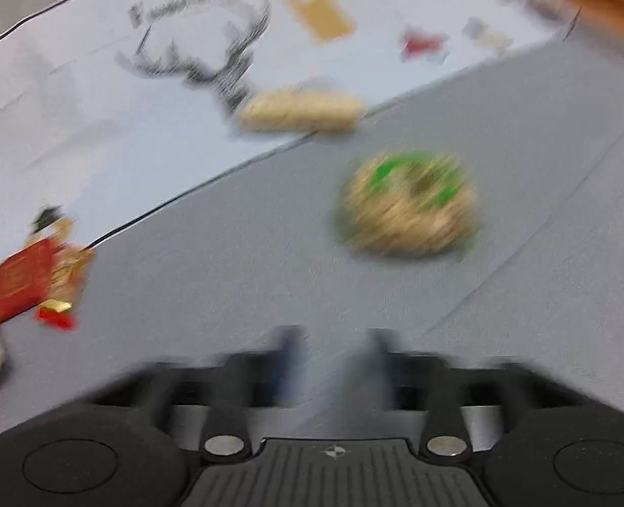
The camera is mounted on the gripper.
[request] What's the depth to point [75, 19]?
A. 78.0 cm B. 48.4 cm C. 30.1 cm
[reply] C
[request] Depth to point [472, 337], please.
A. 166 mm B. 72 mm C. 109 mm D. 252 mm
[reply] A
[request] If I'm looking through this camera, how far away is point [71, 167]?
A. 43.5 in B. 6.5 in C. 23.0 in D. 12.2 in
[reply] D
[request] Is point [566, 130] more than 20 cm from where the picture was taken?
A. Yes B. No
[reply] A
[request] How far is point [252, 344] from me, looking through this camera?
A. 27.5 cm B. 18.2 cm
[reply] B
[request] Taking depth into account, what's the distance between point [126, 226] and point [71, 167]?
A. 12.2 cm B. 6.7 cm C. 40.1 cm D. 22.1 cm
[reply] A
